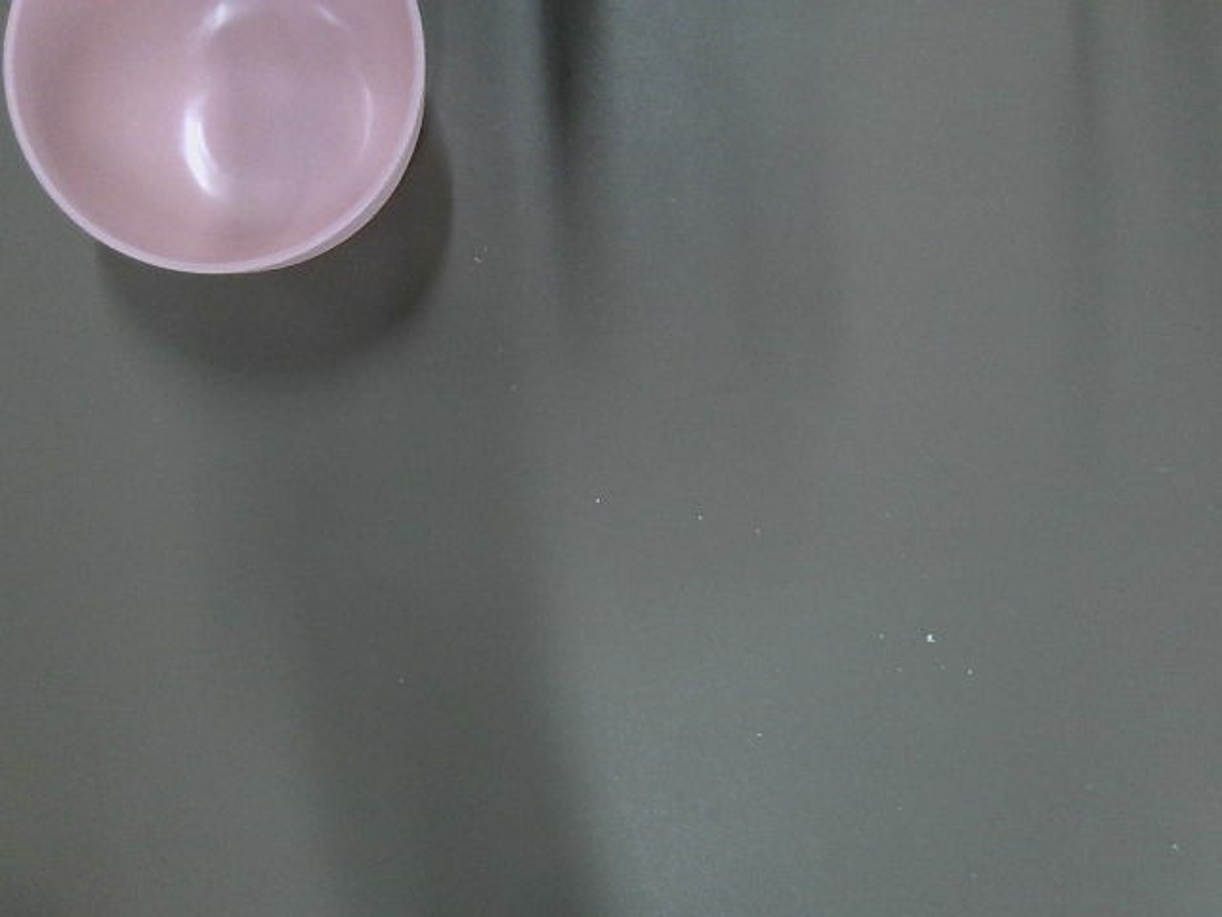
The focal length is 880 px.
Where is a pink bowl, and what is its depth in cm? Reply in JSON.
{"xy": [210, 134], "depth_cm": 33.7}
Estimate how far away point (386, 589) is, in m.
0.339
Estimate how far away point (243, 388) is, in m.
0.339
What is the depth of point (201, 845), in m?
0.340
